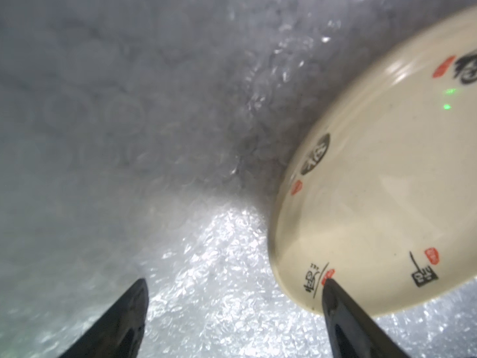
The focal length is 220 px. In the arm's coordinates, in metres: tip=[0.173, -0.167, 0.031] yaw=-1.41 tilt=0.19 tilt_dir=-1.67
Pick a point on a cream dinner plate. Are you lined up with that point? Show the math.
Cream dinner plate: at (405, 203)
Going straight down, the gripper lands at: (222, 245)
Gap right in the picture ≈ 0.096 m
Gap up in the picture ≈ 0.018 m
Picture right, in the arm's axes = (cos(yaw), sin(yaw)) = (cos(-1.41), sin(-1.41)) = (0.160, -0.987)
Picture up, in the arm's axes = (-sin(yaw), cos(yaw)) = (0.987, 0.160)
Move = gap right × picture right + gap up × picture up = 0.096 × (0.160, -0.987) + 0.018 × (0.987, 0.160) = (0.033, -0.092) m
Goal = tip + move = (0.173, -0.167) + (0.033, -0.092) = (0.206, -0.259) m
Length of the move = √(0.033² + (-0.092)²) = 0.098 m
Lined up (within 0.02 m)? 0.098 ≥ 0.02, so no
